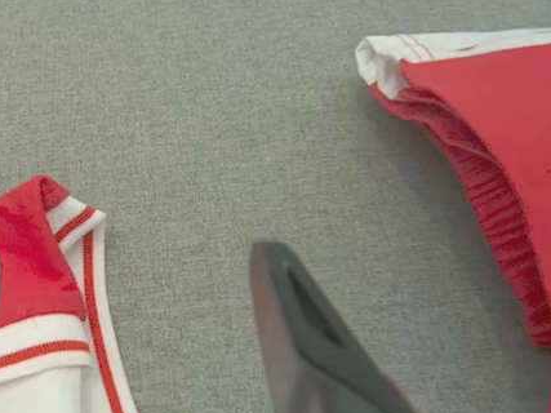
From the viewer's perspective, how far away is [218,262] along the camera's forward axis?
22.6 cm

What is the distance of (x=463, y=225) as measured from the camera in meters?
0.251

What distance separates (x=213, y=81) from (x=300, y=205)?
0.071 m

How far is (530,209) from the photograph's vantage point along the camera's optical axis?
19.0 centimetres

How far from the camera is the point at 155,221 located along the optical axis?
231mm

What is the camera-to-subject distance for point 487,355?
0.223 m

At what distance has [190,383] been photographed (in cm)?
20.0

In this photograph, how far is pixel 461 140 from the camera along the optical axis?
21.8 centimetres

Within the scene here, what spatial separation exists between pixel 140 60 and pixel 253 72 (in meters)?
0.050

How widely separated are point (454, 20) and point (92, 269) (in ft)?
0.663

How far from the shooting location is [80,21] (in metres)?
0.292

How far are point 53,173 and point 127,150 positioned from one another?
0.031 meters

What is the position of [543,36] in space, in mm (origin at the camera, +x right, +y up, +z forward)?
(97, 63, 270)

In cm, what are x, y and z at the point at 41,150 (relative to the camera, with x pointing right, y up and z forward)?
(-9.2, 2.3, 24.2)

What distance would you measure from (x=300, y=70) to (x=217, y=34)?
4.2 cm

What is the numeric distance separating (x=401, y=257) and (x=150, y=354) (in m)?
0.094

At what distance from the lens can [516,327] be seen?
231 millimetres

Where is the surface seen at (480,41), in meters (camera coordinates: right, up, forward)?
(0.076, 0.063, 0.273)
